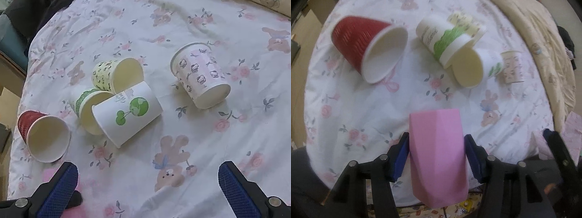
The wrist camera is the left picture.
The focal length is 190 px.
For this image, determine the depth of the tree-print cup @ (128, 114).
about 23.4 centimeters
For this image, determine the depth of the yellow-patterned cup @ (116, 74).
about 27.4 centimeters
For this image, determine the depth of the floral sheet @ (261, 129).
about 20.3 centimeters
